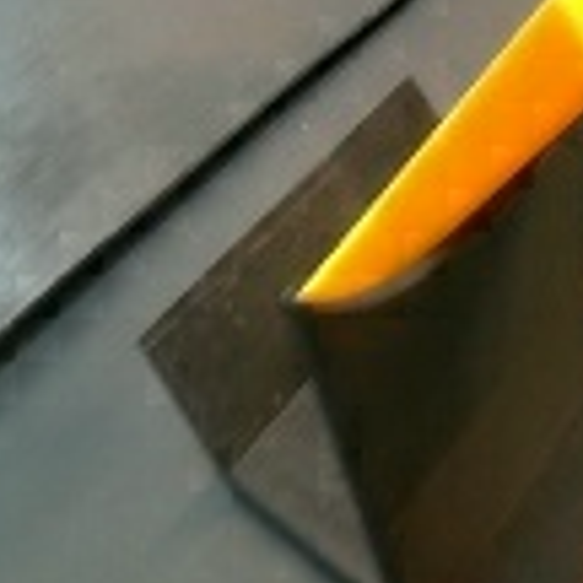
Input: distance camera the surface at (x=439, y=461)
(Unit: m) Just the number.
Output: 0.188
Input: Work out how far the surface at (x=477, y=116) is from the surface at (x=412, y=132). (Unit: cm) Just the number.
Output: 13.9
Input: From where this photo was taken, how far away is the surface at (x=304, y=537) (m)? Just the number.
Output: 0.222
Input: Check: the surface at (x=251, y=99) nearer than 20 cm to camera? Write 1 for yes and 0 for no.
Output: 0
